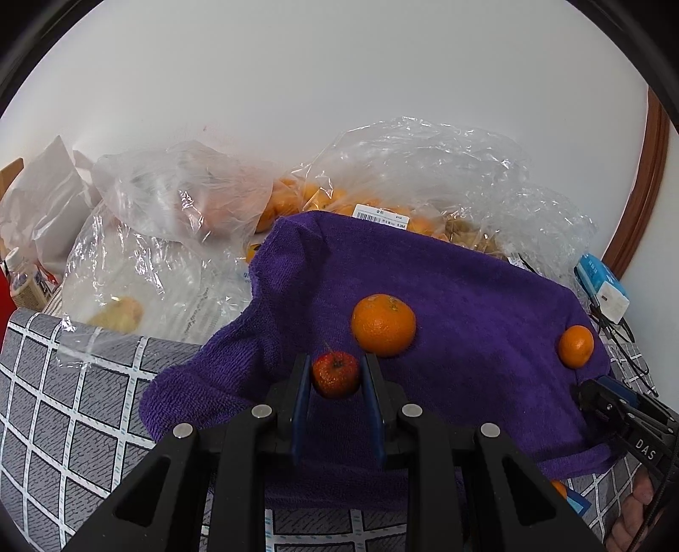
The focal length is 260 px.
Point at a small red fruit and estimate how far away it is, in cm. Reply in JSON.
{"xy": [336, 375], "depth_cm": 10.3}
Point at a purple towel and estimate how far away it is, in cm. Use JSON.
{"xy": [488, 297], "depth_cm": 23.2}
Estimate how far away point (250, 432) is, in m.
0.066
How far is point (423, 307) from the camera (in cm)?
20.5
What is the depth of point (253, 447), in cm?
6.0
